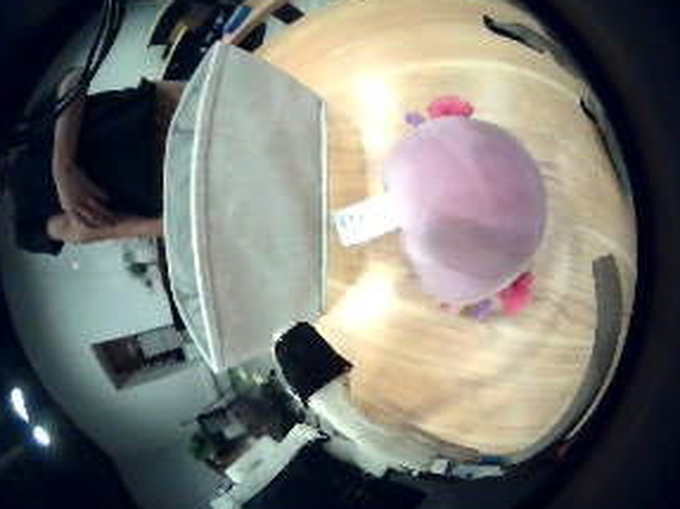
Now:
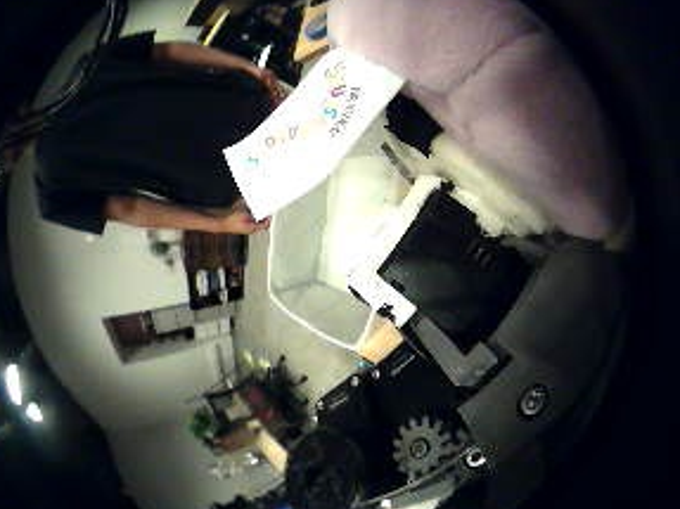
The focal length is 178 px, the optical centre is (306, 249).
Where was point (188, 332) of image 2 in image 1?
[178, 354]
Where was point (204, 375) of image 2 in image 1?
[199, 395]
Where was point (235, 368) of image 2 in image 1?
[231, 386]
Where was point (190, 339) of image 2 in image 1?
[181, 361]
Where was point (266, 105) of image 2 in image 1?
[172, 104]
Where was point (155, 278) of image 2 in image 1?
[136, 300]
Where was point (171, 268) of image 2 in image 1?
[150, 289]
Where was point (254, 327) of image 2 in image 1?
hidden
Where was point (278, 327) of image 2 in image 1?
hidden
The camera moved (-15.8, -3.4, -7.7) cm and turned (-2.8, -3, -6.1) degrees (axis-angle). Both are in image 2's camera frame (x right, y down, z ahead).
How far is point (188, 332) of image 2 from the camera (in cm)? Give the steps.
Same point in image 1: (178, 354)
Lens distortion: too large to triangulate
Estimated depth ~ 263.2 cm
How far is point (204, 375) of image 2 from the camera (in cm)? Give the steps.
Same point in image 1: (199, 395)
Lens distortion: too large to triangulate
Estimated depth ~ 283.4 cm
